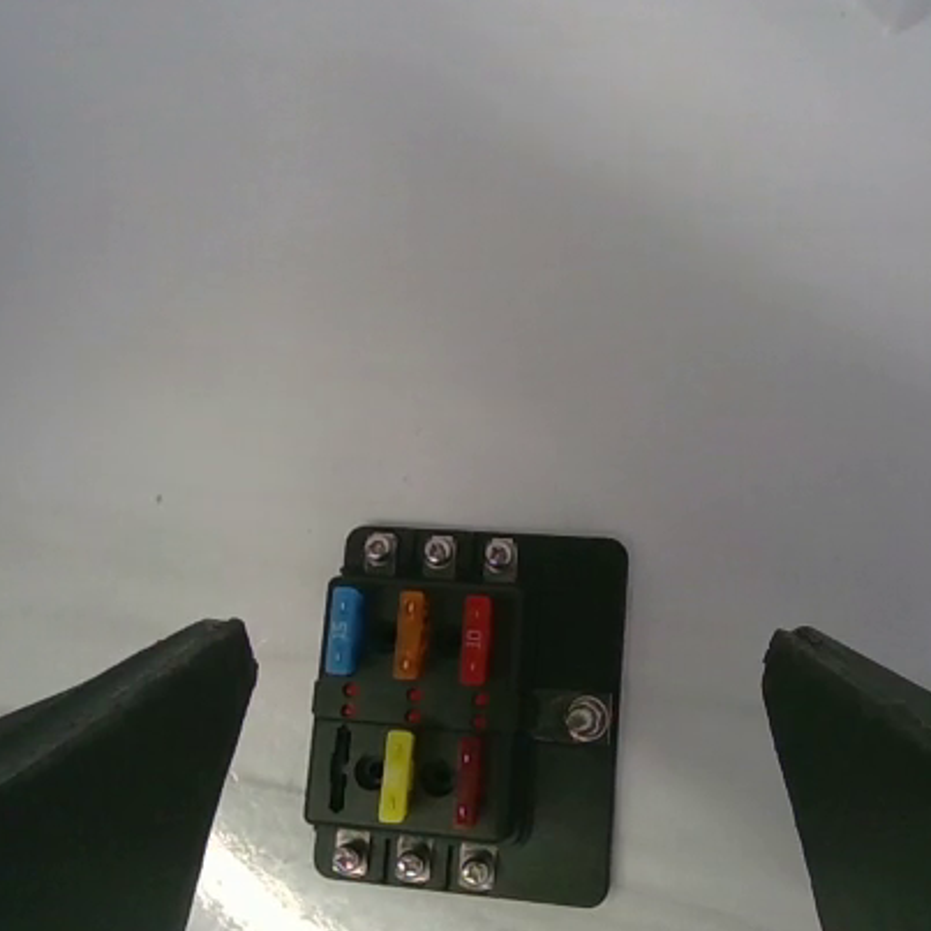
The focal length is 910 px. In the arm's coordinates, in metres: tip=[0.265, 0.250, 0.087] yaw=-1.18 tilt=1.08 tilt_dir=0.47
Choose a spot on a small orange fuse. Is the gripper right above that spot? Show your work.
Small orange fuse: at (412, 631)
Going straight down, the gripper lands at: (539, 665)
Gap right in the picture ≈ -0.026 m
Gap up in the picture ≈ 0.006 m
Picture right, in the arm's axes = (cos(yaw), sin(yaw)) = (cos(-1.18), sin(-1.18)) = (0.381, -0.925)
Picture up, in the arm's axes = (-sin(yaw), cos(yaw)) = (0.925, 0.381)
Move = gap right × picture right + gap up × picture up = -0.026 × (0.381, -0.925) + 0.006 × (0.925, 0.381) = (-0.004, 0.026) m
Goal = tip + move = (0.265, 0.250) + (-0.004, 0.026) = (0.261, 0.276) m
Distance to move = √((-0.004)² + 0.026²) = 0.026 m
Lined up (within 0.02 m)? 0.026 ≥ 0.02, so no
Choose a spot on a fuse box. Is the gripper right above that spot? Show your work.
Fuse box: at (474, 645)
Going straight down, the gripper lands at: (539, 665)
Gap right in the picture ≈ -0.012 m
Gap up in the picture ≈ 0.003 m
Picture right, in the arm's axes = (cos(yaw), sin(yaw)) = (cos(-1.18), sin(-1.18)) = (0.381, -0.925)
Picture up, in the arm's axes = (-sin(yaw), cos(yaw)) = (0.925, 0.381)
Move = gap right × picture right + gap up × picture up = -0.012 × (0.381, -0.925) + 0.003 × (0.925, 0.381) = (-0.002, 0.012) m
Goal = tip + move = (0.265, 0.250) + (-0.002, 0.012) = (0.263, 0.262) m
Distance to move = √((-0.002)² + 0.012²) = 0.012 m
Lined up (within 0.02 m)? 0.012 < 0.02, so yes
